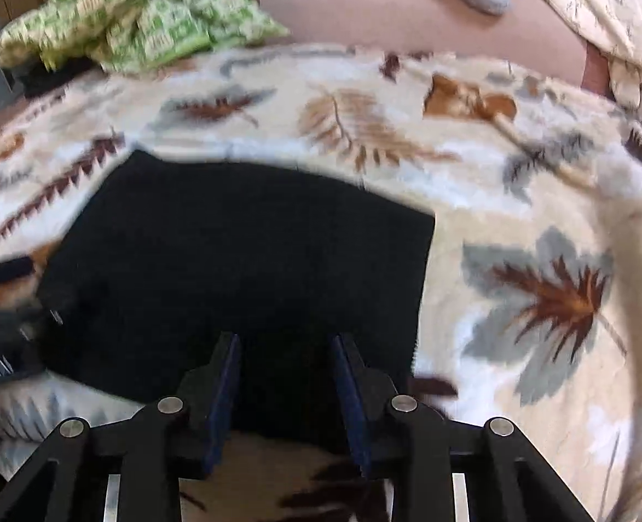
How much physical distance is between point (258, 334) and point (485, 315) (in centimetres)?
13.4

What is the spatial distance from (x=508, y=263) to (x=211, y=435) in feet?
0.704

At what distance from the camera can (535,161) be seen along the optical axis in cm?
28.5

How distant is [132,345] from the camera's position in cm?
14.2

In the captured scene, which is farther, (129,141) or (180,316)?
(129,141)

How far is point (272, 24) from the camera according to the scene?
0.454m

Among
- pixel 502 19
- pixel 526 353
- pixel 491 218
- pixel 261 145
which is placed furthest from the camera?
pixel 502 19

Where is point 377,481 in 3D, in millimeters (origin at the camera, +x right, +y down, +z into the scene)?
(28, 100, 129)

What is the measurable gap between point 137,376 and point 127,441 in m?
0.087

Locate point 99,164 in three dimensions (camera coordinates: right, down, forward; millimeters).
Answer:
(-233, -104, 293)

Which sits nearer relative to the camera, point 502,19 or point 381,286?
point 381,286

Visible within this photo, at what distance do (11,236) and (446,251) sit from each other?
39.3 centimetres

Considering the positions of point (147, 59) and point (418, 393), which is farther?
point (147, 59)

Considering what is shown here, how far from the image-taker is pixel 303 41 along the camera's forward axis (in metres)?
0.522

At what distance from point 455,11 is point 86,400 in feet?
2.231

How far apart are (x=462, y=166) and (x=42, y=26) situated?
29.78 inches

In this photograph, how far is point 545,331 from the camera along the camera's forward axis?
0.580 feet

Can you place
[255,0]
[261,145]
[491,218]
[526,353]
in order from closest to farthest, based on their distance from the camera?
[526,353]
[491,218]
[261,145]
[255,0]

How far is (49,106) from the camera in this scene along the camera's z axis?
1.450 ft

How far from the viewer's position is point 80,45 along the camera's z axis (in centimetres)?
45.7

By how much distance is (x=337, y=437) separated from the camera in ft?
0.456

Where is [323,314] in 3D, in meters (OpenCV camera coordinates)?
(0.001, 0.023, 0.146)

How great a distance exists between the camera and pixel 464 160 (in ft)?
0.935
